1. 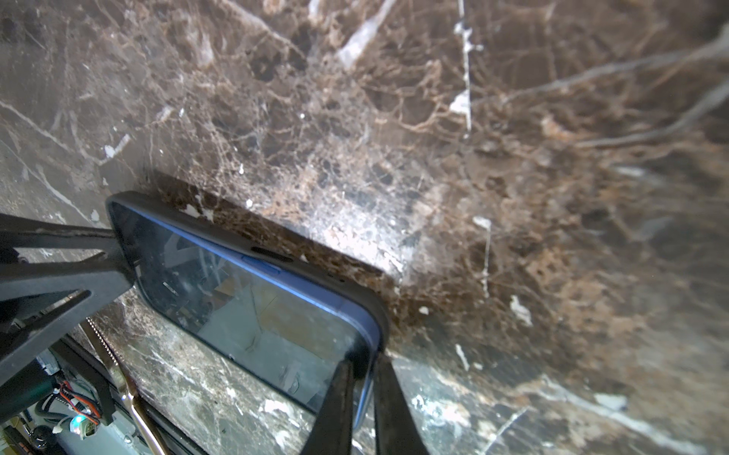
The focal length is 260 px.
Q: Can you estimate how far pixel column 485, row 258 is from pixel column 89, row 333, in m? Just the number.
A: 0.346
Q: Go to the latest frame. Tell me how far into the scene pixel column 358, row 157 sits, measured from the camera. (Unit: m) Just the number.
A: 0.084
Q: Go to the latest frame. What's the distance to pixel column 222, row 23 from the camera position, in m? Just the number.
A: 0.089
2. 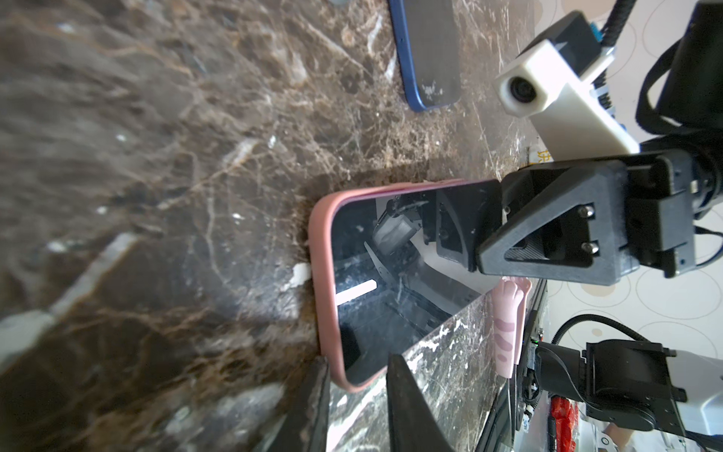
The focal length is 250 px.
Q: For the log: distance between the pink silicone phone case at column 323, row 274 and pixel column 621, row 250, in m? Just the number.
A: 0.171
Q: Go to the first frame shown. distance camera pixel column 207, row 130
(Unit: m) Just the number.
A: 0.107
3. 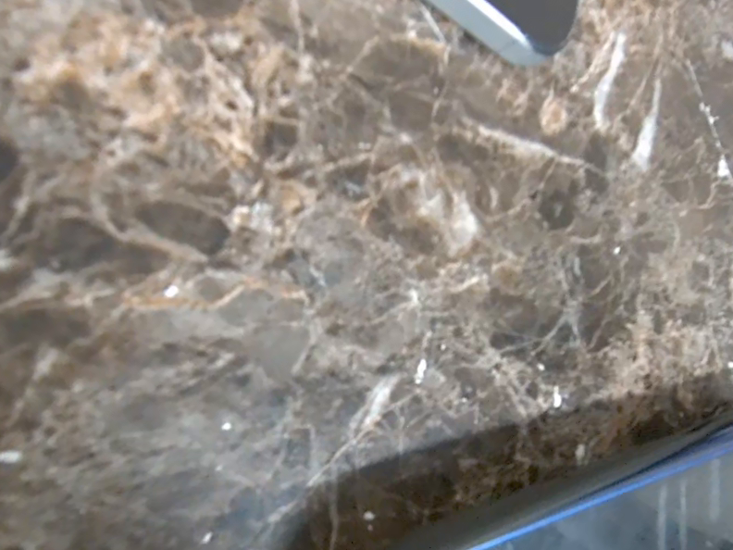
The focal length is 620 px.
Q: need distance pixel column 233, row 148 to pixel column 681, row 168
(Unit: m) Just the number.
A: 0.119
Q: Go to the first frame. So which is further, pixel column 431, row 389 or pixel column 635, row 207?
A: pixel column 431, row 389
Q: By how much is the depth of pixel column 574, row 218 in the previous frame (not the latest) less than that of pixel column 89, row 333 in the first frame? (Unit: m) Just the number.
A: 0.089
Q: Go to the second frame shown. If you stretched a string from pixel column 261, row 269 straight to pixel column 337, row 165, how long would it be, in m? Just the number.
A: 0.049
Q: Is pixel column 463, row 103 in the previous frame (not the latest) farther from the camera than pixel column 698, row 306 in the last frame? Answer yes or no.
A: yes
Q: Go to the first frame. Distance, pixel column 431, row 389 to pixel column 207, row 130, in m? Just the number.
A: 0.135
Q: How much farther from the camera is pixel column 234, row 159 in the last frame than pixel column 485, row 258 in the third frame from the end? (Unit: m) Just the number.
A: 0.021
